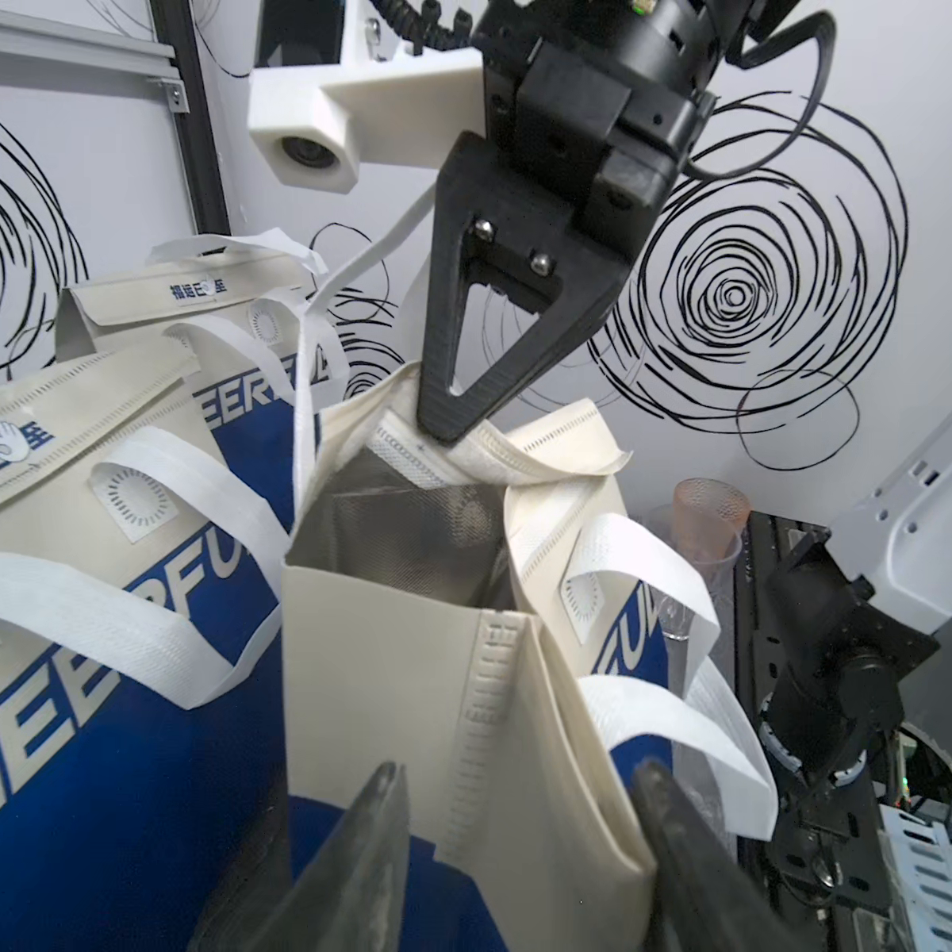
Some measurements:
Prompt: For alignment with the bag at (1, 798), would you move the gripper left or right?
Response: Left.

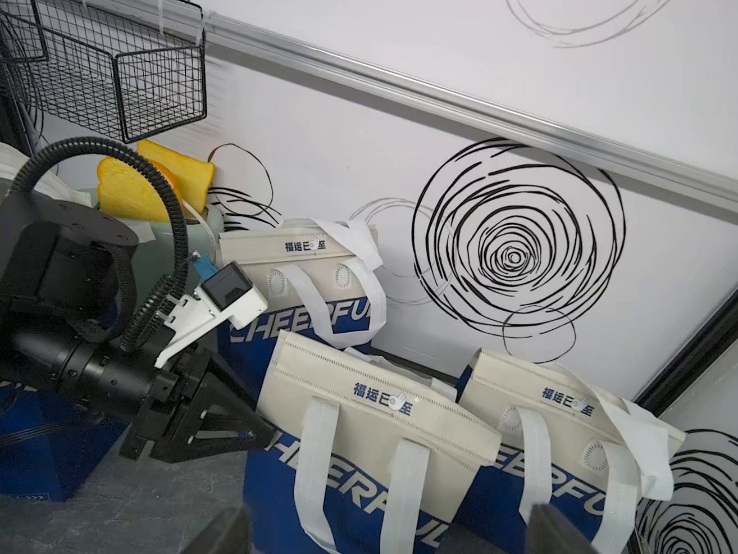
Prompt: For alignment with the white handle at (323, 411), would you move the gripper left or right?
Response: Left.

